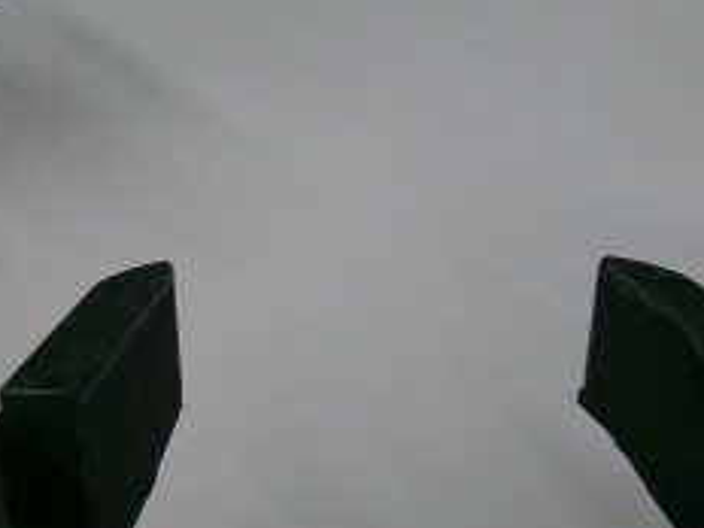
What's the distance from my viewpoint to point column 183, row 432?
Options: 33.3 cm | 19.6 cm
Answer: 19.6 cm
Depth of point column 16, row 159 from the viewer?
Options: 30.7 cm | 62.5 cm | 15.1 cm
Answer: 30.7 cm
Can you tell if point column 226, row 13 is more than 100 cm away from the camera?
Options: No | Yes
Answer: No
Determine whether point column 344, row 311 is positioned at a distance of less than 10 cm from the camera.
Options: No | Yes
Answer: No
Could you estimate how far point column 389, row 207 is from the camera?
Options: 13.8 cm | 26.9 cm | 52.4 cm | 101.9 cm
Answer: 26.9 cm
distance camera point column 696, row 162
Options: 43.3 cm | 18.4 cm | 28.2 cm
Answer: 28.2 cm
